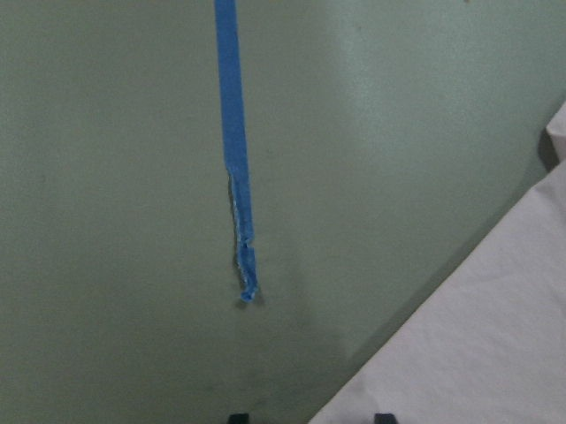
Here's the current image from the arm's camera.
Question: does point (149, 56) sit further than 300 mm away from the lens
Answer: nope

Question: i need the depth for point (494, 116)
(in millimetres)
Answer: roughly 194 mm

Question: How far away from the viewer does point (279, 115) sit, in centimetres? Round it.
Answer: roughly 19 cm

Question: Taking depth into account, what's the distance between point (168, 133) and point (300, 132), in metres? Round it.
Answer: roughly 0.06 m

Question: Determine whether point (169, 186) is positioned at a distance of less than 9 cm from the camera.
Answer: nope

